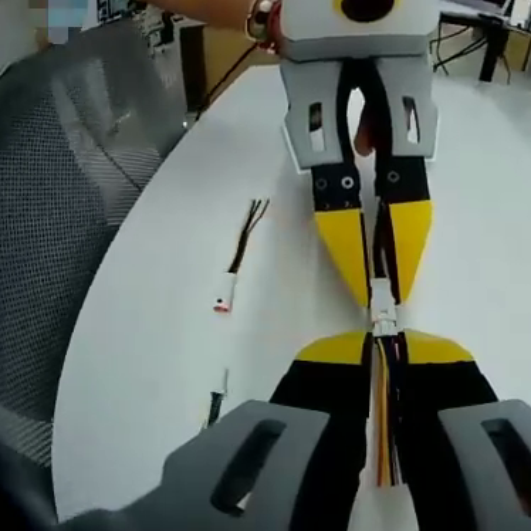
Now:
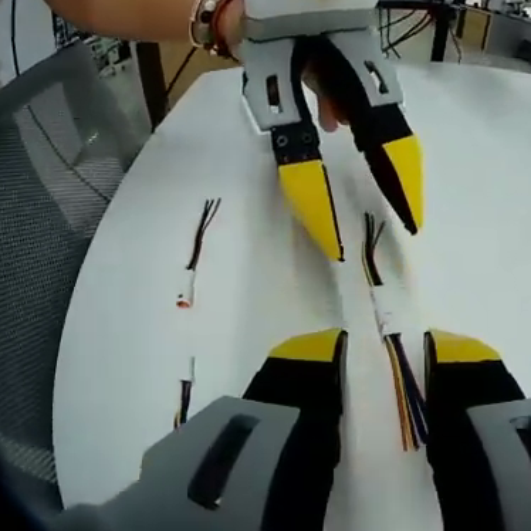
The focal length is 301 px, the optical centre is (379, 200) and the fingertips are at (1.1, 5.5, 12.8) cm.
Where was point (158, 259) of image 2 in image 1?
[194, 257]
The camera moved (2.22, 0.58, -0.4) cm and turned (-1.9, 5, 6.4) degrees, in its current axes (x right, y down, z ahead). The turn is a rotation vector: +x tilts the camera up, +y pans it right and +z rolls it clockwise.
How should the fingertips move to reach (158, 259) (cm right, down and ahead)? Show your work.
Match in image 1: (194, 257)
Lens distortion: too large to triangulate
Depth ≈ 17.6 cm
Right of the camera ≈ -16.4 cm
Down from the camera ≈ 4.3 cm
From the fingertips = (right, down, depth) - fingertips = (-16.4, 4.3, 17.6) - (1.1, 5.5, 12.8) = (-17.5, -1.2, 4.8) cm
Would closing now pinch that exact spot? no
